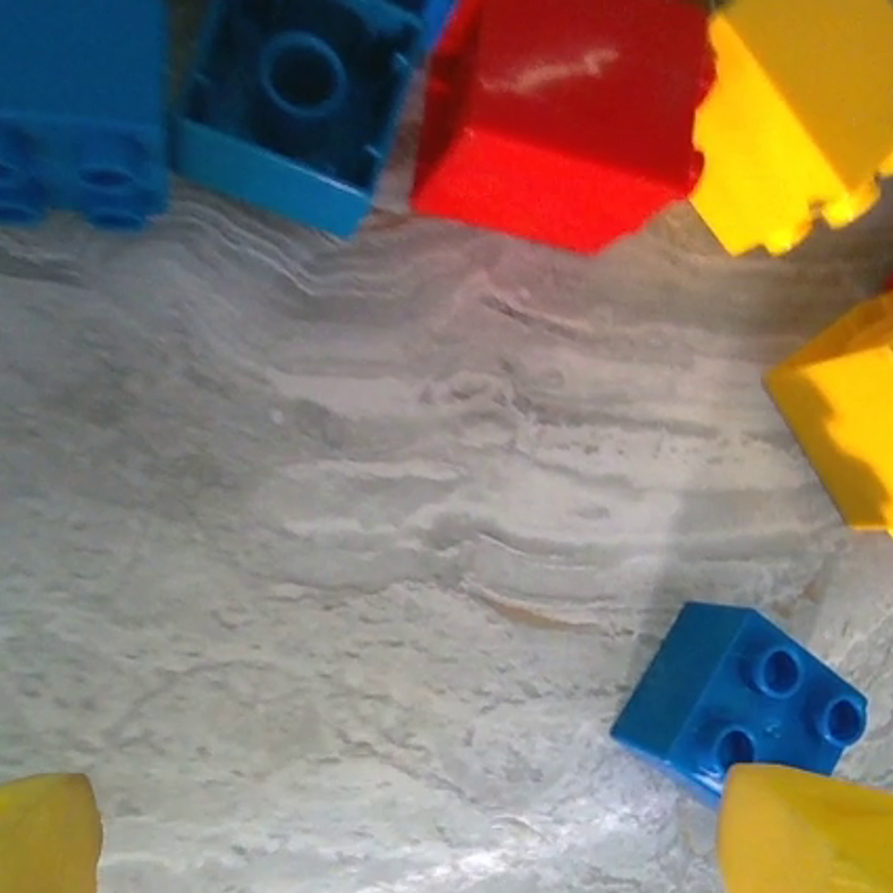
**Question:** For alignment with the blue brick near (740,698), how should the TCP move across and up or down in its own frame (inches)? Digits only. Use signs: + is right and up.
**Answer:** (+2.3, -0.8)

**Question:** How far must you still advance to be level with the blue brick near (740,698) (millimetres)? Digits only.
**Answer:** 47

